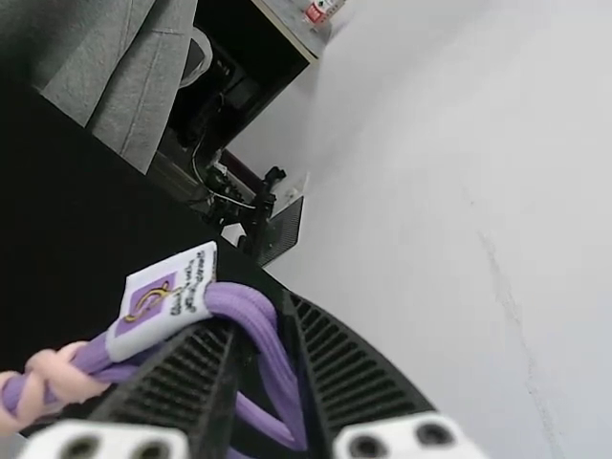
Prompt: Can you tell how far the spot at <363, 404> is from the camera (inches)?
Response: 3.4in

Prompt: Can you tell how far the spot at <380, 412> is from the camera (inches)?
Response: 3.4in

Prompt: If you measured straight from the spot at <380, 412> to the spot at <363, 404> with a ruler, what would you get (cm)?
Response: 0.3cm

